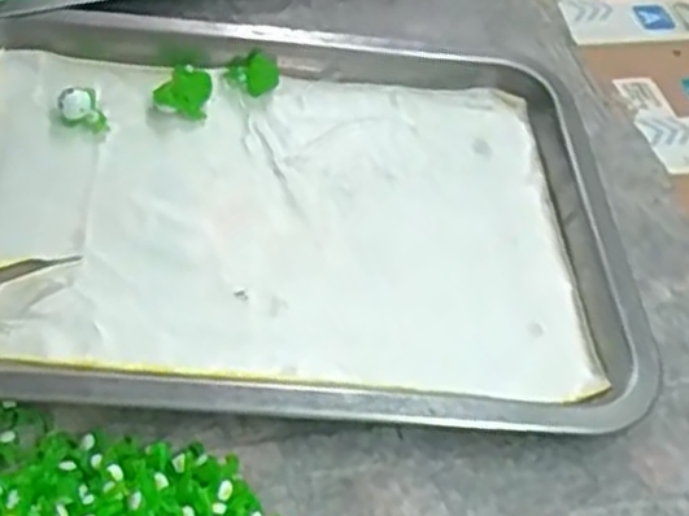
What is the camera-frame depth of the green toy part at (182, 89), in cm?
45.9
